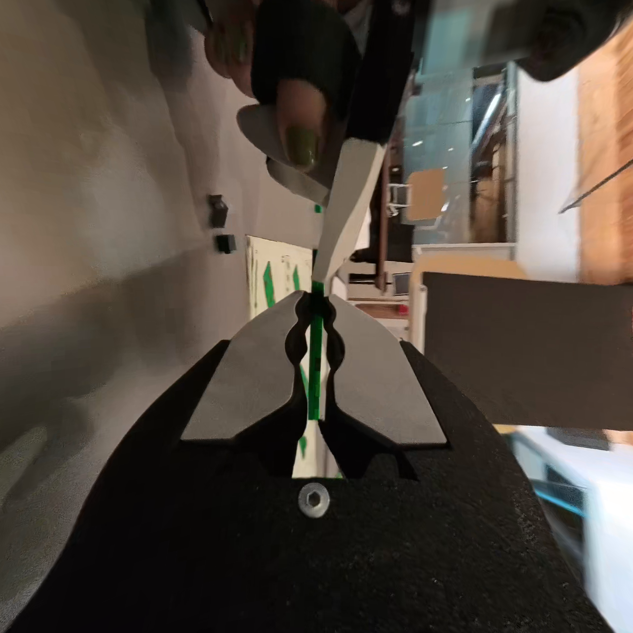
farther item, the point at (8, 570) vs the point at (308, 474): the point at (308, 474)
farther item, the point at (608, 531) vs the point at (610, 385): the point at (608, 531)
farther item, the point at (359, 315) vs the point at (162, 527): the point at (359, 315)
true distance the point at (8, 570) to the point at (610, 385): 793 millimeters
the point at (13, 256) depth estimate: 61 millimeters
